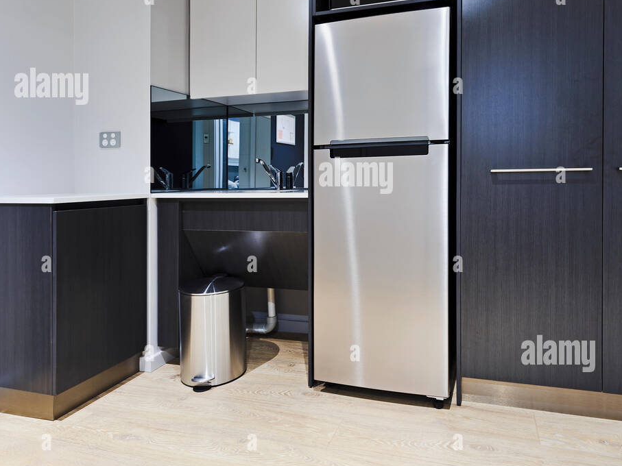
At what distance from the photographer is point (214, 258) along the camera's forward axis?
8.61ft

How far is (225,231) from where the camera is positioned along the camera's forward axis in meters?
2.49

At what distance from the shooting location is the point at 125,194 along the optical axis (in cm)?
227

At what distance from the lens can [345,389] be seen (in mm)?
2178

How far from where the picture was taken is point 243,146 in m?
2.94

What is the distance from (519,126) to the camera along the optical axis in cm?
176

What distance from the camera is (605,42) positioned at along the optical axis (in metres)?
1.62

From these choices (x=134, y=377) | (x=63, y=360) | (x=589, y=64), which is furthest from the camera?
(x=134, y=377)

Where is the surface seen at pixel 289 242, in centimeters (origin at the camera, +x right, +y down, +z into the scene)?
(-11, 4, 248)

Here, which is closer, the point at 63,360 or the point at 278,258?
the point at 63,360

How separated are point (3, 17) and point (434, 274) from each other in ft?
7.20

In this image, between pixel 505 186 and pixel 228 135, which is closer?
pixel 505 186

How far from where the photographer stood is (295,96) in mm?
2710

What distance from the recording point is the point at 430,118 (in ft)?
5.97

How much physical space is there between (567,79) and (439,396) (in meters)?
1.36

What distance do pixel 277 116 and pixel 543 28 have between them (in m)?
1.60

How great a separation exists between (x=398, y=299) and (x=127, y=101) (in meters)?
1.69

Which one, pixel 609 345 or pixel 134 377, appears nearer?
pixel 609 345

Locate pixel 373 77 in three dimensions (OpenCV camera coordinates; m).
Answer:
(0.26, -0.66, 1.91)

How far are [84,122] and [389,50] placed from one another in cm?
167

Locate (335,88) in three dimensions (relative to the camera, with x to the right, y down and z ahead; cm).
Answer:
(11, -63, 199)

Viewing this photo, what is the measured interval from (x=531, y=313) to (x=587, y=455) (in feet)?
1.68

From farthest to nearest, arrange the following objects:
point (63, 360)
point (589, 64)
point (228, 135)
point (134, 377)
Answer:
point (228, 135), point (134, 377), point (63, 360), point (589, 64)
